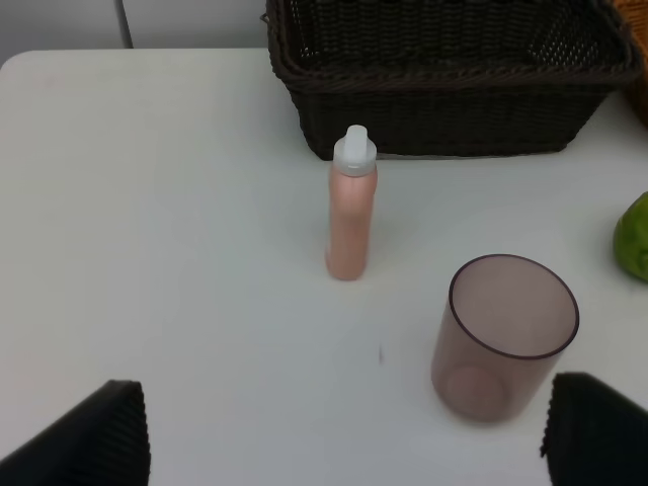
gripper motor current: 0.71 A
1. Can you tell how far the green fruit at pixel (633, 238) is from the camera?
Approx. 459 millimeters.
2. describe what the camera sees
A white tabletop with a dark woven basket at the back, a small pinkish bottle with a white cap, a translucent mauve cup, part of a green object at the right edge, and black gripper fingers in the lower corners.
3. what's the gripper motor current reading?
The gripper motor current is 0.71 A.
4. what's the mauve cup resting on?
It's resting on the white tabletop.
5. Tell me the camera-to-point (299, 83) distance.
Approx. 471 millimeters.
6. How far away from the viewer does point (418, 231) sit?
Approx. 507 millimeters.
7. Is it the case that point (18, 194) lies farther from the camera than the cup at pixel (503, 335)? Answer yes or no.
Yes.
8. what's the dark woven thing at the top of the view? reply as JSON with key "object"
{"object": "basket"}
